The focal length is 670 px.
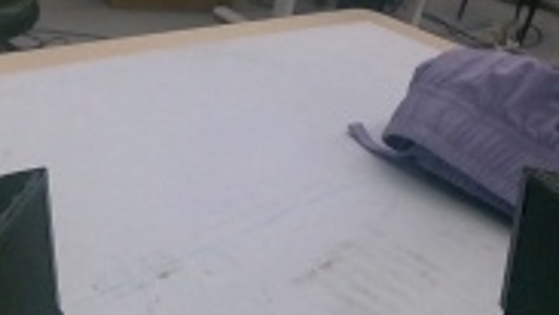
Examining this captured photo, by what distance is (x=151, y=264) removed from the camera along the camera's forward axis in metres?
0.28

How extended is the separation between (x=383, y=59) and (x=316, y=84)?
0.11m

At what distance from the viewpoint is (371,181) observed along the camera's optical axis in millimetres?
379

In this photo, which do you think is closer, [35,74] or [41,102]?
[41,102]

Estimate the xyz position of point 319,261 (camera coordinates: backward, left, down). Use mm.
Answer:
(-301, -17, 47)

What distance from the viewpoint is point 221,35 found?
1.820 ft

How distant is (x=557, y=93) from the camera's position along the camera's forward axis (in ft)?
1.24

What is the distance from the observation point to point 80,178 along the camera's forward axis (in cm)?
32.0

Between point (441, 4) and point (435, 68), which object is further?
point (441, 4)

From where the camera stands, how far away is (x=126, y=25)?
240.6 centimetres

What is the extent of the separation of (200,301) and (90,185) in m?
0.10

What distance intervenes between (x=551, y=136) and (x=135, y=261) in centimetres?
23.5

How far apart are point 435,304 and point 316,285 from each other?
2.08 inches

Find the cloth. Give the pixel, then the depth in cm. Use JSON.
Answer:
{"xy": [493, 114], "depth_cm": 38.2}

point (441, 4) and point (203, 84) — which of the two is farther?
point (441, 4)

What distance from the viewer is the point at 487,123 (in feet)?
1.25

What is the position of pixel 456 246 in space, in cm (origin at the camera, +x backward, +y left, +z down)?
(-33.7, -8.7, 4.5)

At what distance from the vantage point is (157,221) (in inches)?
11.91
